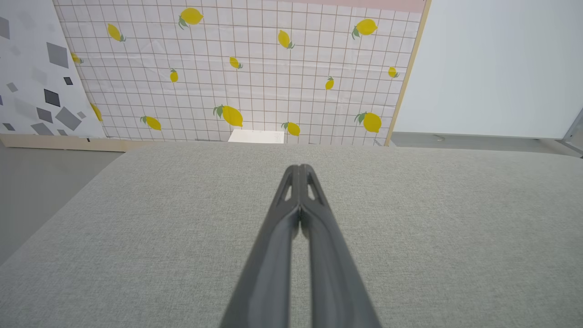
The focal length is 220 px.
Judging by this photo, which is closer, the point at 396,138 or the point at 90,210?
the point at 90,210

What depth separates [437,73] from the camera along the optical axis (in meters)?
1.005

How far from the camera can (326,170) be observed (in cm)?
37.5

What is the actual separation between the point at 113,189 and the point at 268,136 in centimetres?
64.1

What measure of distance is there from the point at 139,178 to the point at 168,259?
182 mm

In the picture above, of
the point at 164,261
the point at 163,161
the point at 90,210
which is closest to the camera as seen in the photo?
the point at 164,261

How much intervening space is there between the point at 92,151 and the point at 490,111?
199.8 cm

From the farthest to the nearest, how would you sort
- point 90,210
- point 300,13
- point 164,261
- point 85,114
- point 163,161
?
point 85,114, point 300,13, point 163,161, point 90,210, point 164,261

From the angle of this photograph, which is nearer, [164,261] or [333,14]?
[164,261]

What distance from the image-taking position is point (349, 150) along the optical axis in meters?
0.444

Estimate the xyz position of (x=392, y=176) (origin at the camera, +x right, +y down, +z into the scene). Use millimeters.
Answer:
(170, 34, 367)

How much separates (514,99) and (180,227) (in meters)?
1.544

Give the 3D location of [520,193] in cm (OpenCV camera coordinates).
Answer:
(36.8, 6.1, 33.8)

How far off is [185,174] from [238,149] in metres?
0.111

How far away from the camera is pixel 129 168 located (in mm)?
384

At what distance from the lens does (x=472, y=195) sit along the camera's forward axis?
0.329 metres

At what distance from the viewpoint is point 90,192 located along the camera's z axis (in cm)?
33.0

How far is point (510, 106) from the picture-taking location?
108.9cm

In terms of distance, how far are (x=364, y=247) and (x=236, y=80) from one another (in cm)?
78.5

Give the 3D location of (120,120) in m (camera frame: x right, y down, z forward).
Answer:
(-0.736, -0.152, 0.951)

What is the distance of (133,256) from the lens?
236 millimetres

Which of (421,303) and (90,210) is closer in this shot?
(421,303)

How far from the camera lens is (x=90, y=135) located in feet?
3.255
